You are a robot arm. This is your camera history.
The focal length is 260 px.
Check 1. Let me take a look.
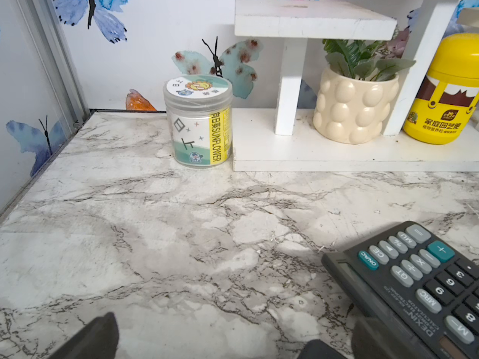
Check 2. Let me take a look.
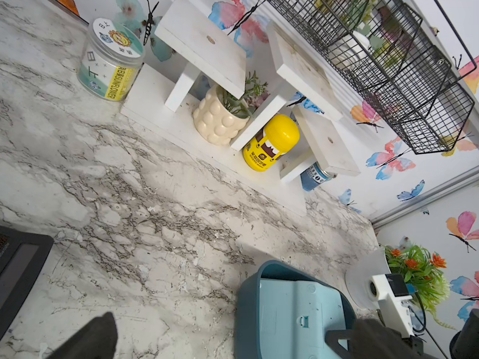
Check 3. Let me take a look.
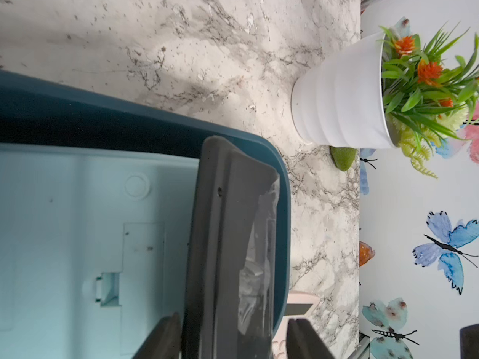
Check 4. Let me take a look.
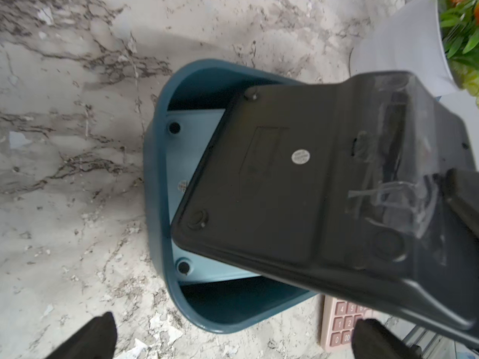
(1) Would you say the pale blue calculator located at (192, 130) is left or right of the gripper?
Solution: Going by the photo, left.
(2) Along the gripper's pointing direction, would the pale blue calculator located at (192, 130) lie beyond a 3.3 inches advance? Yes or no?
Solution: yes
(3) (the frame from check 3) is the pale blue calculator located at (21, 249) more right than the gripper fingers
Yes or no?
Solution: no
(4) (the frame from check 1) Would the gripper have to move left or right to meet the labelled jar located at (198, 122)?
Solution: Easy: left.
